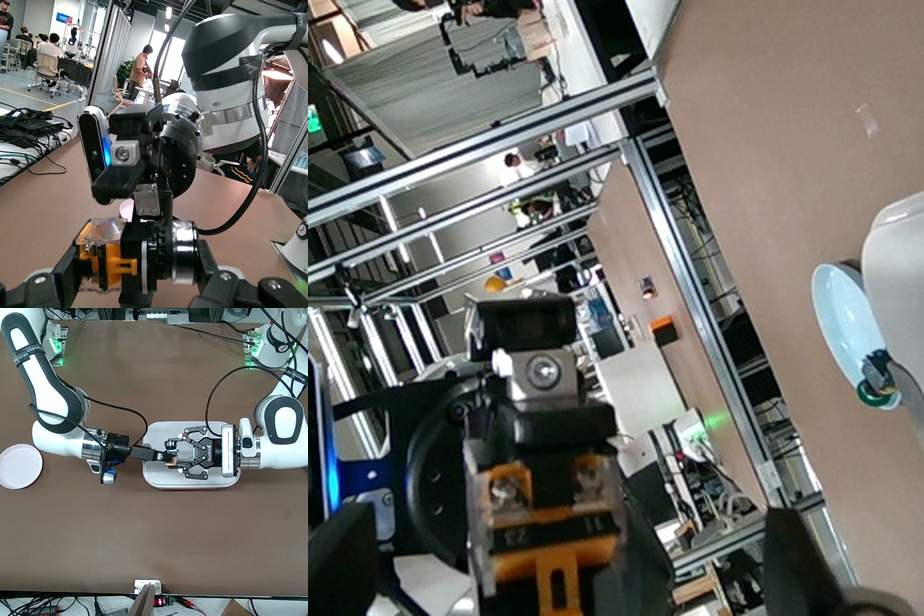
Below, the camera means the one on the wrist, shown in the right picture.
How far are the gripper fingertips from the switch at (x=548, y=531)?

8 millimeters

